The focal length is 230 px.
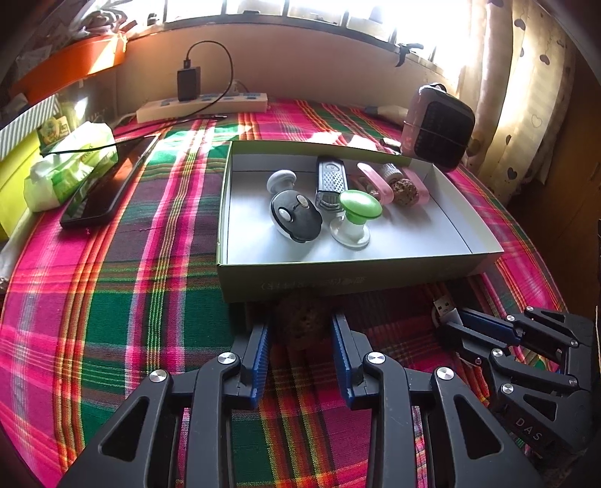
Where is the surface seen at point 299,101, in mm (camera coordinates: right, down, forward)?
(-3, -353, 448)

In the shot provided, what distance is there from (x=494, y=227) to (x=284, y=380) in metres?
0.350

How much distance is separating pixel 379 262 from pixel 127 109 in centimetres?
62.0

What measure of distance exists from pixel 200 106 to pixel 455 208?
1.375 ft

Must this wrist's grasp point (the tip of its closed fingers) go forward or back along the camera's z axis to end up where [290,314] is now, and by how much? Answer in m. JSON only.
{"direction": "back", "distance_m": 0.020}

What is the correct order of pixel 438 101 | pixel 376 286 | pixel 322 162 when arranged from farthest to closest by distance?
pixel 438 101, pixel 322 162, pixel 376 286

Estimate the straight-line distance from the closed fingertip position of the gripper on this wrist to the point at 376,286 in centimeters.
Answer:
5.2

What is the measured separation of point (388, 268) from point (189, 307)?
11.7 centimetres

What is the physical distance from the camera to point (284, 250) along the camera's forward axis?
0.158 metres

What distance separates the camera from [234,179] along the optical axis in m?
0.203

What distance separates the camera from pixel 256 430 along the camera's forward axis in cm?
8.8

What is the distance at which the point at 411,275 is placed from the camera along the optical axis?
140mm

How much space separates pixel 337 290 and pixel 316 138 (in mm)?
248

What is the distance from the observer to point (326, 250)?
0.165 metres

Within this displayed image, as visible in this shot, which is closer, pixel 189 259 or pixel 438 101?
pixel 189 259

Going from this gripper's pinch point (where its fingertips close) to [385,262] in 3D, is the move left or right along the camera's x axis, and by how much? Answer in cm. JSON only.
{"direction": "right", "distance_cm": 4.6}

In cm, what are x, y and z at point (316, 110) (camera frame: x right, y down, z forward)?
(3.3, -30.7, 42.1)

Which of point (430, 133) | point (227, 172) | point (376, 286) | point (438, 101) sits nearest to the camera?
point (376, 286)

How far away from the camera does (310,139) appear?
0.297 m

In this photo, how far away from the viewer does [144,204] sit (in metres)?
0.169

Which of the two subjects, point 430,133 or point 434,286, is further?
point 430,133

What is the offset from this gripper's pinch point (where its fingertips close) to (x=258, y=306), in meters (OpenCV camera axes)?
(-0.024, -0.005, 0.001)

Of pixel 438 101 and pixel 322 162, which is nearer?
pixel 322 162

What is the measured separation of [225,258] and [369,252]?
103mm

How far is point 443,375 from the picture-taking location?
62 millimetres

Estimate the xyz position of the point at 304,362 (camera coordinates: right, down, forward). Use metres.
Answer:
(0.002, 0.058, 0.115)

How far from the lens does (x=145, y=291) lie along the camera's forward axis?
0.123 metres
